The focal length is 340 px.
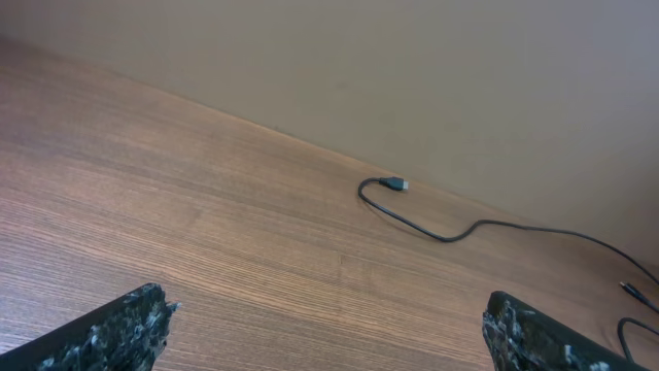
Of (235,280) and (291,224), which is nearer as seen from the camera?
(235,280)

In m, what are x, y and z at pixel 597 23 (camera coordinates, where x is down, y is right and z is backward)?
(-0.254, 0.418, -0.515)

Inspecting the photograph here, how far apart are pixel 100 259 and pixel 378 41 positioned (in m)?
0.478

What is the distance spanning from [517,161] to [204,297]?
60.6 centimetres

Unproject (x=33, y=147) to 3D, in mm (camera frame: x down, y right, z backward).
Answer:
(-41, -315, -351)

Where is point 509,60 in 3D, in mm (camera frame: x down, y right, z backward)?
(-208, 296, -547)

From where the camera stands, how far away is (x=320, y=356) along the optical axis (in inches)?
10.79

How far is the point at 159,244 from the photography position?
307 millimetres

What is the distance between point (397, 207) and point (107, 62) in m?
0.548

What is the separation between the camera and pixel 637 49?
0.534 metres

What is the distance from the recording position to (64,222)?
289mm

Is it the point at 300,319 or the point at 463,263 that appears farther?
the point at 463,263

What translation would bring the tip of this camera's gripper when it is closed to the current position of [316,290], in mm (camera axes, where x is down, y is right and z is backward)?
(69, -12, -237)

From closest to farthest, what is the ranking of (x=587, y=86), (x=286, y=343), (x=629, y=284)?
(x=286, y=343) → (x=587, y=86) → (x=629, y=284)

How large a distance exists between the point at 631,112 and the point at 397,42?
44.0cm

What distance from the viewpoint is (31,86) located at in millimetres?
447

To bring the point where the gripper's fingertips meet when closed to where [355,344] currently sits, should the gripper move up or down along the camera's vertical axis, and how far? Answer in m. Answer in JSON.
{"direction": "down", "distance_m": 0.106}

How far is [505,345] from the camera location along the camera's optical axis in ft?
0.279

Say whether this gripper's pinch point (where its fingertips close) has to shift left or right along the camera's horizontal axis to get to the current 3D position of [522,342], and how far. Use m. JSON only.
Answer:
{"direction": "right", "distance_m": 0.046}

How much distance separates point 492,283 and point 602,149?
0.394 metres

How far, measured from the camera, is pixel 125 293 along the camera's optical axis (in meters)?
0.257

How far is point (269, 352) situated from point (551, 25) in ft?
1.995

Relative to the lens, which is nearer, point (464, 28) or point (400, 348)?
point (400, 348)

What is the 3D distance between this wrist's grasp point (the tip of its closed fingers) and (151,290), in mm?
47

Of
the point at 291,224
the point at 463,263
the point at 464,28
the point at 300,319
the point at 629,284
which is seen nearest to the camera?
the point at 300,319

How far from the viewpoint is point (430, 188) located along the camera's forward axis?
655 millimetres

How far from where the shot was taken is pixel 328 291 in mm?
337
